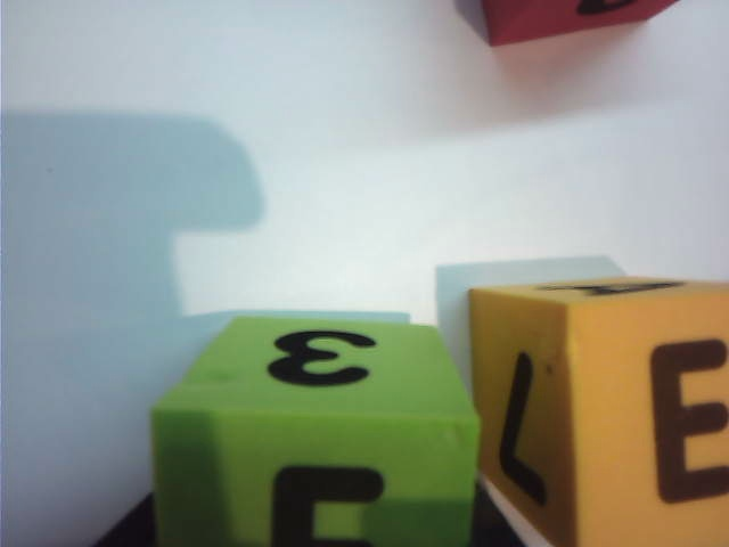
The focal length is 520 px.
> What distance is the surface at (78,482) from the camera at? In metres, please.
around 0.126 m
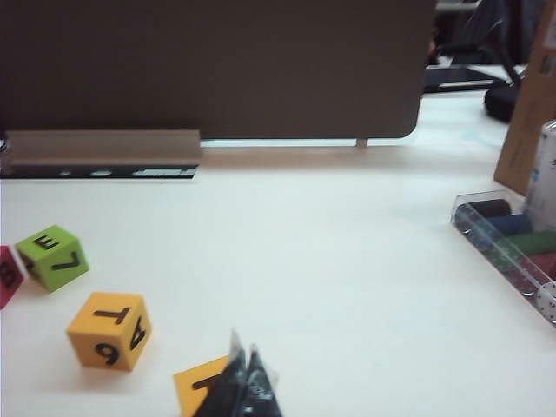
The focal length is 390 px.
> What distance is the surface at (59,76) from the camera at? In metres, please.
around 0.717 m
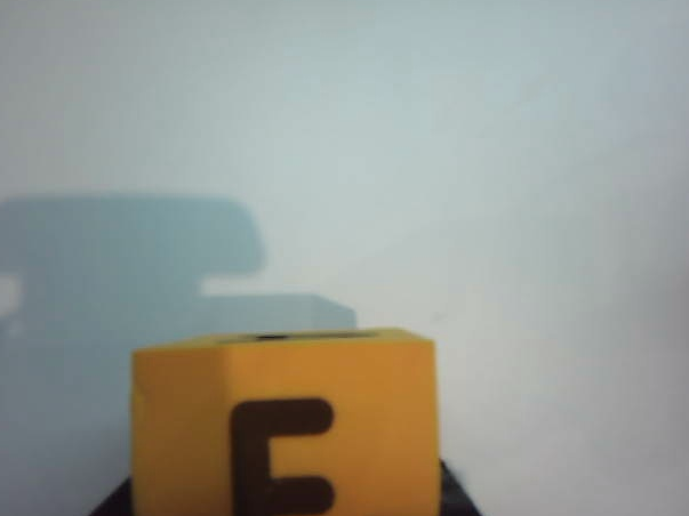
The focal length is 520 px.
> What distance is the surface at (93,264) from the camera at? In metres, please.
around 0.165 m
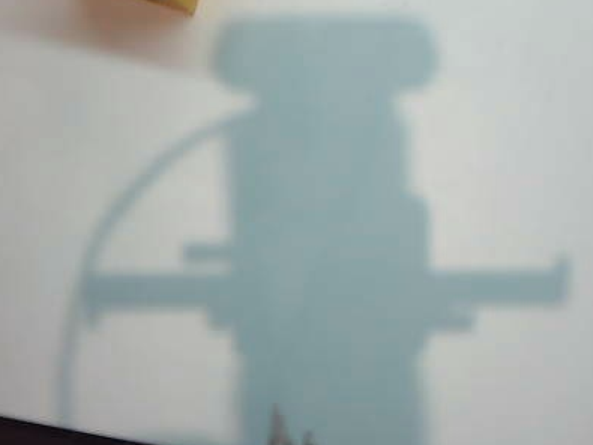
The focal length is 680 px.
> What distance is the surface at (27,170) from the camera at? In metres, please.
around 0.291 m
